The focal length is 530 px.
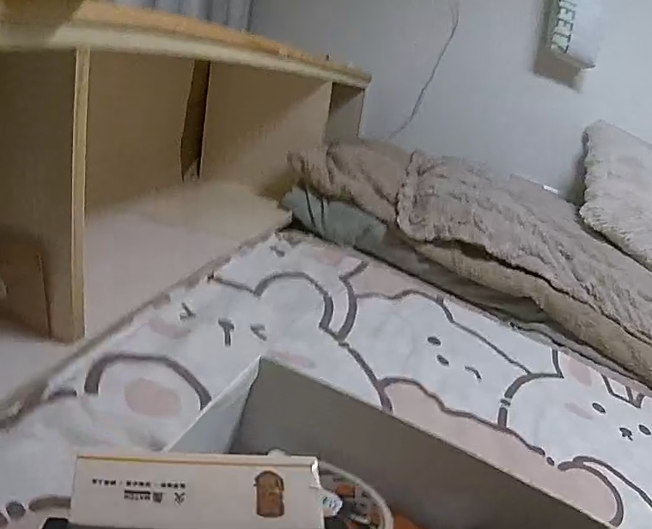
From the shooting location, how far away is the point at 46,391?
35.2 cm

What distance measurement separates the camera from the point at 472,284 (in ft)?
2.841

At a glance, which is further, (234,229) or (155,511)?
(234,229)

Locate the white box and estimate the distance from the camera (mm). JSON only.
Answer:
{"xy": [436, 443], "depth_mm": 283}

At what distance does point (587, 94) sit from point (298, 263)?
905mm

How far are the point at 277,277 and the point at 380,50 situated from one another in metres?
0.826

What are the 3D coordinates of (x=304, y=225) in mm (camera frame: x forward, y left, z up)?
(944, 36, 69)

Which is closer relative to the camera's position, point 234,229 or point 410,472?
point 410,472

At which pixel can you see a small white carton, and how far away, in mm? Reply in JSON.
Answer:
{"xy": [196, 507], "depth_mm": 99}

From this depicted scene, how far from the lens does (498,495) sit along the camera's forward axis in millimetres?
276

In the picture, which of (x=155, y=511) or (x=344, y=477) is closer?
(x=155, y=511)

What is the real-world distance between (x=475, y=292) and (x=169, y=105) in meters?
0.626

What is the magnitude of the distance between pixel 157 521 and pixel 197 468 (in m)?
0.015

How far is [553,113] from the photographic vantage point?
117.9cm

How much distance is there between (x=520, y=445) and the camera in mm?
536

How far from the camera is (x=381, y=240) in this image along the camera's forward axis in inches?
35.05

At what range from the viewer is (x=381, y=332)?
0.656m

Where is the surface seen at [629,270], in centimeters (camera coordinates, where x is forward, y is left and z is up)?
(91.0, -59.4, 2.7)

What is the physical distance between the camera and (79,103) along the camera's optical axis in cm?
34.0
